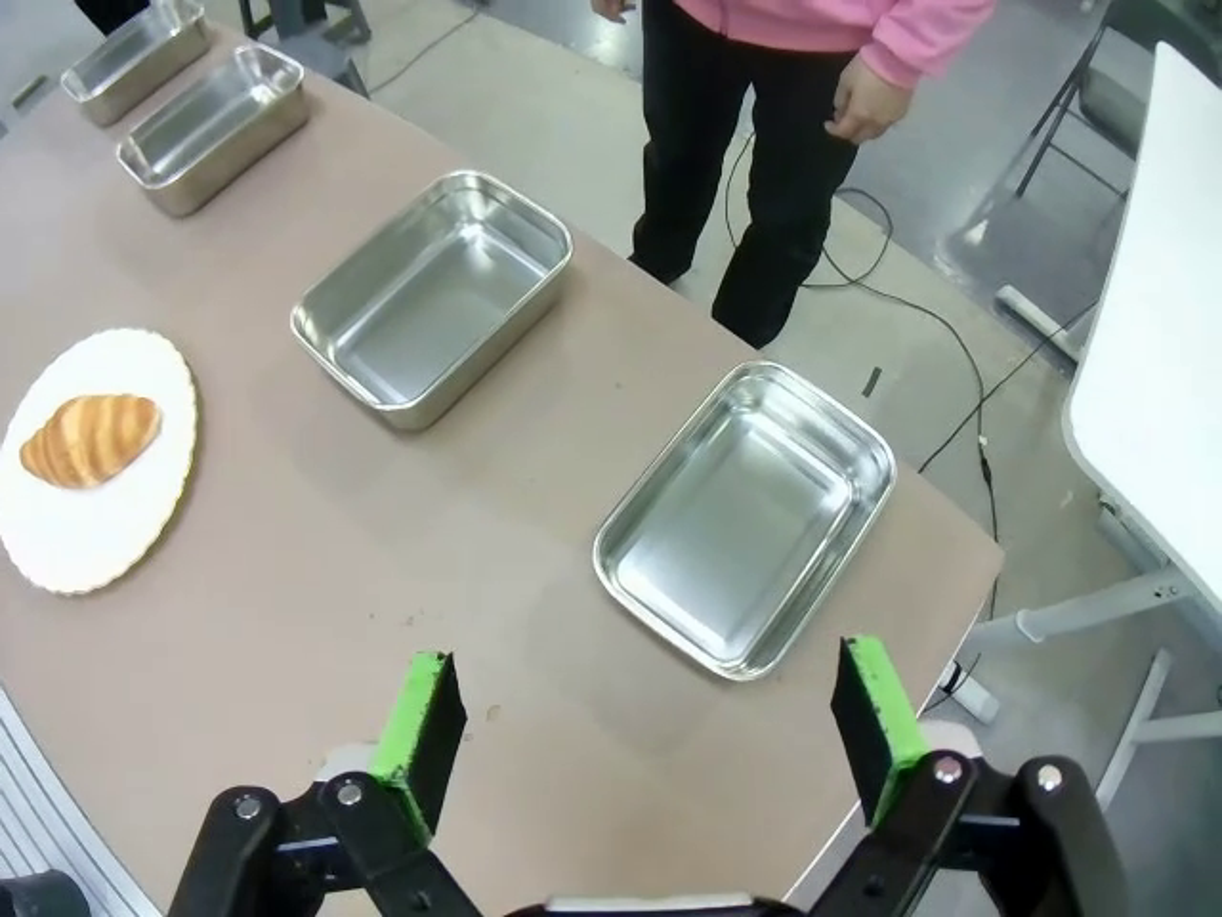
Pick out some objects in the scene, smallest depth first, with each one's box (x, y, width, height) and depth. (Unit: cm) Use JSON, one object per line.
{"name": "croissant", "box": [19, 394, 141, 95], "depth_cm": 40.5}
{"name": "white plate", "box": [0, 329, 197, 265], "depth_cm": 40.8}
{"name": "silver metal tray", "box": [594, 361, 303, 319], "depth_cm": 45.1}
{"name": "silver metal tray", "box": [290, 170, 283, 260], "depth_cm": 49.1}
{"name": "white table", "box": [964, 46, 258, 758], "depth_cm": 51.8}
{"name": "silver metal tray", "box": [116, 46, 193, 170], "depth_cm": 55.1}
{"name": "silver metal tray", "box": [61, 0, 149, 126], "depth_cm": 61.5}
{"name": "gray folding chair", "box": [277, 31, 92, 66], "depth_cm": 124.2}

